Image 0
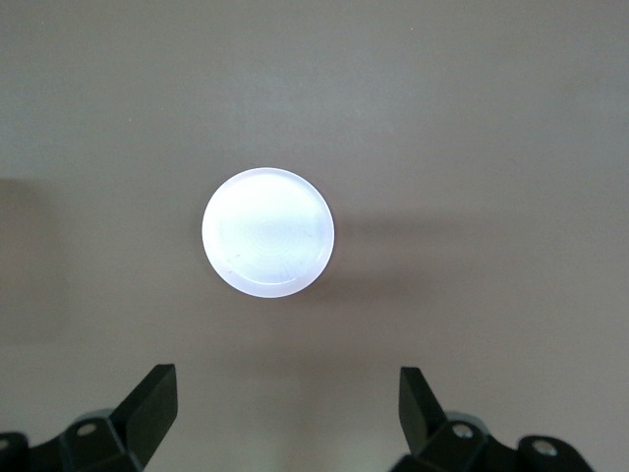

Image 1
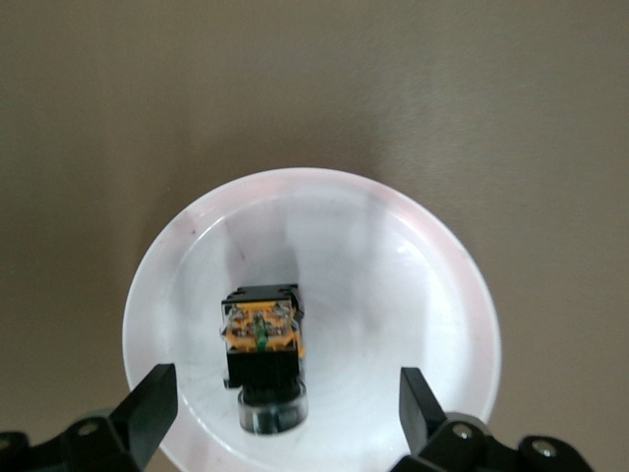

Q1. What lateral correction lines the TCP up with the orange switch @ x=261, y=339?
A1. Left 0.014 m.

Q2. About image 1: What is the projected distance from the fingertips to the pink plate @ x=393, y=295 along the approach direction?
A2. Approx. 0.033 m.

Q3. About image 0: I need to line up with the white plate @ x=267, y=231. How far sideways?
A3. Left 0.056 m.

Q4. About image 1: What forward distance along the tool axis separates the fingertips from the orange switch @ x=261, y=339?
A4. Approx. 0.013 m.

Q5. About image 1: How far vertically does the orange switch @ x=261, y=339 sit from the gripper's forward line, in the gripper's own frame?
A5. Up 0.011 m.

